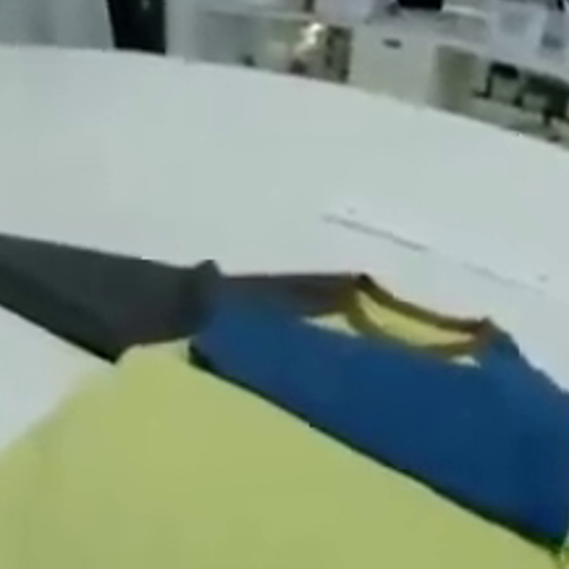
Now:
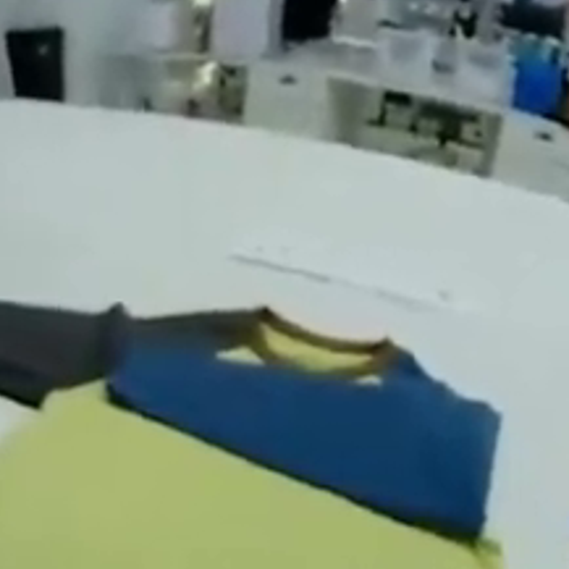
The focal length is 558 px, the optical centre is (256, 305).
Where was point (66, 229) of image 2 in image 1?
[159, 180]
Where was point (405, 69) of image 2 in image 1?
[512, 41]
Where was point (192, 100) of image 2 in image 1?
[297, 61]
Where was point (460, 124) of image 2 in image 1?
[566, 101]
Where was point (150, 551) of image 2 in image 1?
[214, 525]
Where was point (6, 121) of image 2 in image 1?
[101, 72]
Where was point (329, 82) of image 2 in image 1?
[435, 49]
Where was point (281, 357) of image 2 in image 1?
[377, 329]
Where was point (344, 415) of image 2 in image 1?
[434, 396]
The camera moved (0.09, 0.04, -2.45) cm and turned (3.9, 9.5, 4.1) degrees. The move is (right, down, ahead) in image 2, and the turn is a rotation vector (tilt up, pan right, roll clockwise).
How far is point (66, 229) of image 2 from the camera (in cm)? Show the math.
Match in image 1: (159, 180)
Lens distortion: too large to triangulate
Depth by eye ≈ 69.7 cm
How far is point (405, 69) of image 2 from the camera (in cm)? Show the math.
Match in image 1: (512, 41)
Lens distortion: too large to triangulate
Depth by eye ≈ 226.0 cm
